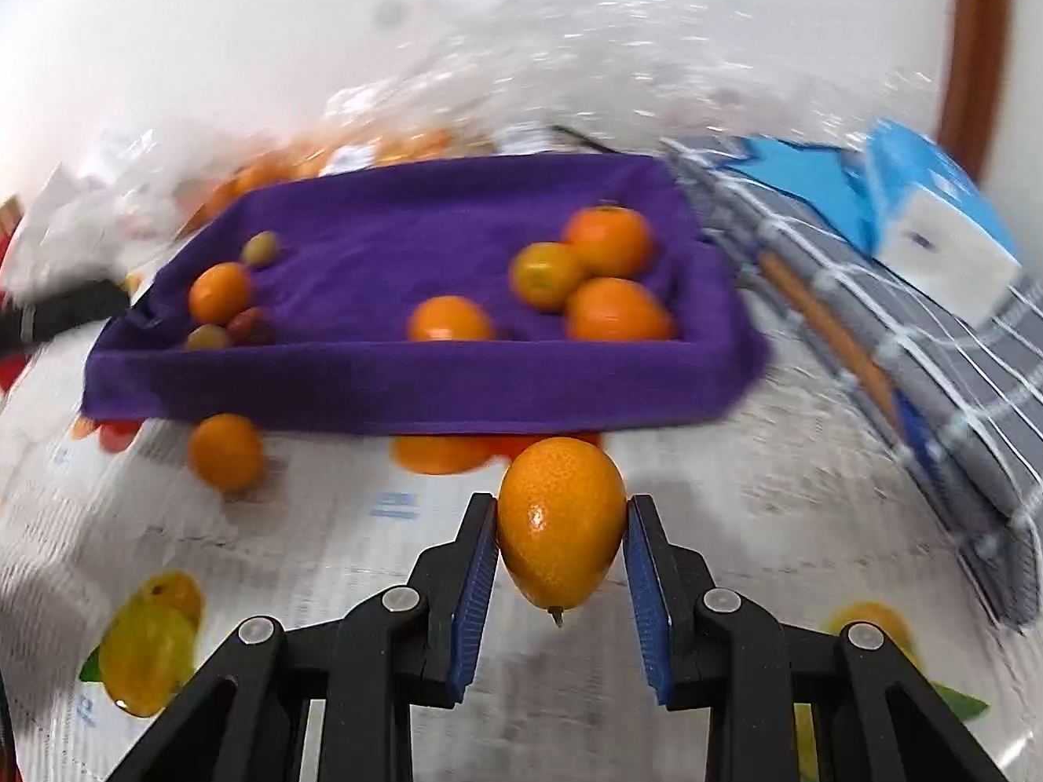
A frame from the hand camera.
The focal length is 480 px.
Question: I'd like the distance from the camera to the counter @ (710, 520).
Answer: around 15.4 cm

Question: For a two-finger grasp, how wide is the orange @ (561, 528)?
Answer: around 3.4 cm

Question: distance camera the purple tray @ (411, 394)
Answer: around 17.1 cm

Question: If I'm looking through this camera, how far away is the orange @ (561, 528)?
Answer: around 10.3 cm

